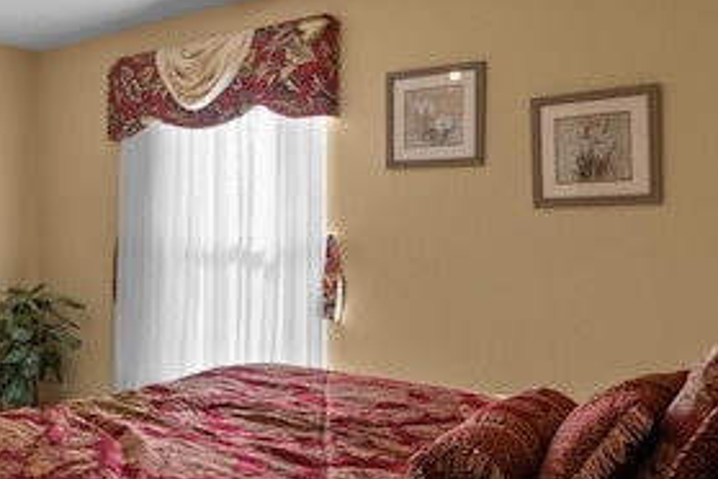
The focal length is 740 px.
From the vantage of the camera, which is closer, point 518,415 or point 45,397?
point 518,415

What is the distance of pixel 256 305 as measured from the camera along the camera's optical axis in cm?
377

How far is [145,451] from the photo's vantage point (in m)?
1.61

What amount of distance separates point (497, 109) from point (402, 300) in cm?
89

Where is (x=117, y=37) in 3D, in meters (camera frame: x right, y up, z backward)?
(-1.44, 1.20, -4.20)

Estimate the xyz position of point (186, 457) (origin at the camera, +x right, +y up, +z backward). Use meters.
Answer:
(-0.39, -0.49, -1.62)

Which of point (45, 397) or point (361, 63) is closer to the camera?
point (361, 63)

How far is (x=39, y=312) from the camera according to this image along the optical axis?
4.28m

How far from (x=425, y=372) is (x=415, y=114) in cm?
112

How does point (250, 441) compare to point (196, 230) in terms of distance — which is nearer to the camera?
point (250, 441)

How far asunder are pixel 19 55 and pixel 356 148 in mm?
2461

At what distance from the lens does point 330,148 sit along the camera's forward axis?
359 cm

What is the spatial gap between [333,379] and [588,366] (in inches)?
41.0

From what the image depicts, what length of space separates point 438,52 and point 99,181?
2.16m

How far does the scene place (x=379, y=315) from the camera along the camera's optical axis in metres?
3.45

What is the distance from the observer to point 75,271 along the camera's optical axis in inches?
173

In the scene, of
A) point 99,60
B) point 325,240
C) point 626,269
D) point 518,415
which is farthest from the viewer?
point 99,60

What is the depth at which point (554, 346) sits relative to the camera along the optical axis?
3.11 metres

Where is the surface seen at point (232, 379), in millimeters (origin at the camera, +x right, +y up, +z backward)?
(-443, -486, -2514)

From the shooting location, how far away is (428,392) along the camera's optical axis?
95.1 inches

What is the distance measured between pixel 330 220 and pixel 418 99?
68 centimetres

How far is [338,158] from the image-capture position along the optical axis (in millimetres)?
3573

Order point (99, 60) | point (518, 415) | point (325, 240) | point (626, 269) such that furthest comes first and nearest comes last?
point (99, 60) → point (325, 240) → point (626, 269) → point (518, 415)
